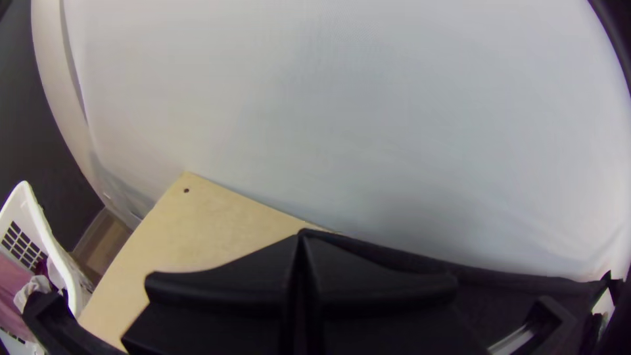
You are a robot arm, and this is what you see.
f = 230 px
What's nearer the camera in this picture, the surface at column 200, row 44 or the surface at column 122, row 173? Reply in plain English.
Between the surface at column 200, row 44 and the surface at column 122, row 173, the lens is nearest to the surface at column 200, row 44.

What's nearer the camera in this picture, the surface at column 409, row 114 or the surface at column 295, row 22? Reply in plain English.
Between the surface at column 409, row 114 and the surface at column 295, row 22, the lens is nearest to the surface at column 295, row 22.

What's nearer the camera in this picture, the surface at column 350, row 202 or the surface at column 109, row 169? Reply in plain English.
Between the surface at column 350, row 202 and the surface at column 109, row 169, the lens is nearest to the surface at column 350, row 202.

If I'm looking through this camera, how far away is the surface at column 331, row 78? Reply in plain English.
The surface at column 331, row 78 sits 14.5 centimeters from the camera.

